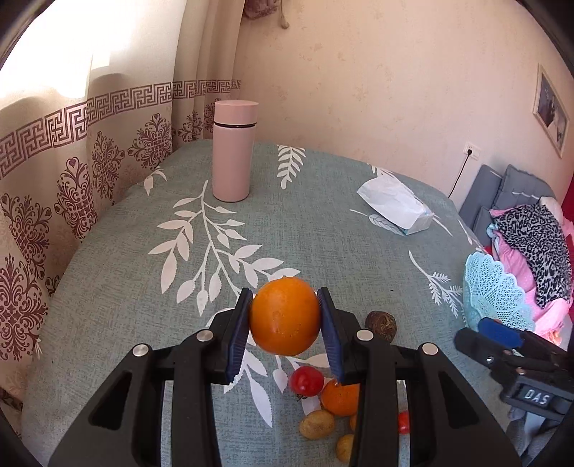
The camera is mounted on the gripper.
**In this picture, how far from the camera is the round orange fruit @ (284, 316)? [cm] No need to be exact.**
9 cm

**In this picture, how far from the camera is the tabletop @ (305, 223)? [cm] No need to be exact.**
34 cm

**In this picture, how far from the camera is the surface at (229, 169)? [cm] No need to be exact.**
32 cm

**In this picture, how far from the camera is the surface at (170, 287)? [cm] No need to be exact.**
21 cm

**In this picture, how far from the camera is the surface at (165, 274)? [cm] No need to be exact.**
22 cm

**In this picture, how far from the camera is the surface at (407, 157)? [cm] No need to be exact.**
113 cm

